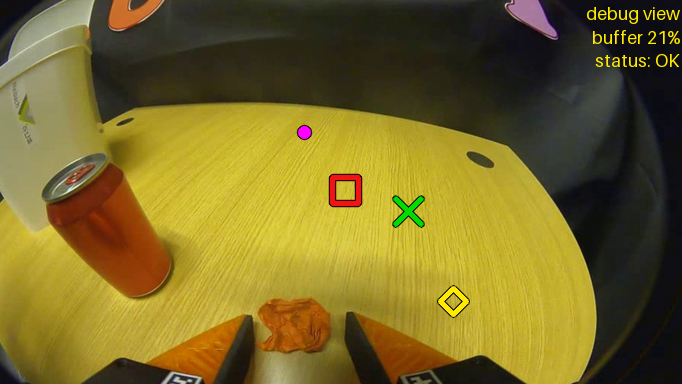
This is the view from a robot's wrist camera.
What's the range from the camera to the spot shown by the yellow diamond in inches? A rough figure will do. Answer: approx. 7 inches
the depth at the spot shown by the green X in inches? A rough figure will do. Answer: approx. 10 inches
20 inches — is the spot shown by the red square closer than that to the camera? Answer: yep
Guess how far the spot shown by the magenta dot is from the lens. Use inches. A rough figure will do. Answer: approx. 15 inches
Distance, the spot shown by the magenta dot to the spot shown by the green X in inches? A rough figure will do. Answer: approx. 9 inches
